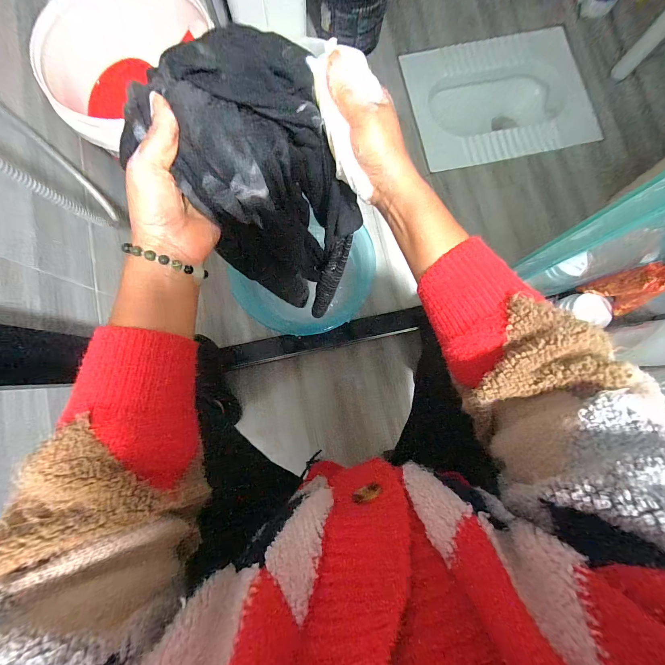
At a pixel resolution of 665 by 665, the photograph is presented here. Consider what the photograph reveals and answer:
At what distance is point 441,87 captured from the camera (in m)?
0.975

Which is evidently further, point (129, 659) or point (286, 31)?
point (286, 31)

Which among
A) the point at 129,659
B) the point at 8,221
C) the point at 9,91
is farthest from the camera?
the point at 9,91

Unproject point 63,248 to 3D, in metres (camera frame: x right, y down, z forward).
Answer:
(-0.447, -0.140, 0.493)

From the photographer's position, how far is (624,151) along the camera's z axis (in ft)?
2.956

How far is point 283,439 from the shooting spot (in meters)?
0.757

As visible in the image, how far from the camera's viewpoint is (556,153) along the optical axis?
914mm

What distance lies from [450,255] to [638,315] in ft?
2.752

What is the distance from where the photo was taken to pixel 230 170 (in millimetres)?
250

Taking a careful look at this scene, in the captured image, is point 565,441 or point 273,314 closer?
point 565,441

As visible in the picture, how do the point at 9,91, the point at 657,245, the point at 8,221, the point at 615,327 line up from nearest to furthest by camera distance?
the point at 8,221, the point at 9,91, the point at 657,245, the point at 615,327

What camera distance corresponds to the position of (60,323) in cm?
46.0

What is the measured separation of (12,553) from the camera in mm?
167

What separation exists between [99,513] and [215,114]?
0.966 ft

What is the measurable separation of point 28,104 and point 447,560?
0.819 m

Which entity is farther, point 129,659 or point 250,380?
point 250,380

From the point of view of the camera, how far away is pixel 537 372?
0.221 metres

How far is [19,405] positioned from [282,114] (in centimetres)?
46.0

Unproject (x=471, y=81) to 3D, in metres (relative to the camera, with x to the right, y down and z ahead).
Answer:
(0.458, -0.828, 0.979)

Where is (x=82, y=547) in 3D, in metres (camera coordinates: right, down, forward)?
(-0.153, 0.132, 0.182)

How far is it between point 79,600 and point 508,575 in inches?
9.62

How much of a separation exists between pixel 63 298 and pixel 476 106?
129.9cm

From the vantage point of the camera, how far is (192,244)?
0.851 feet
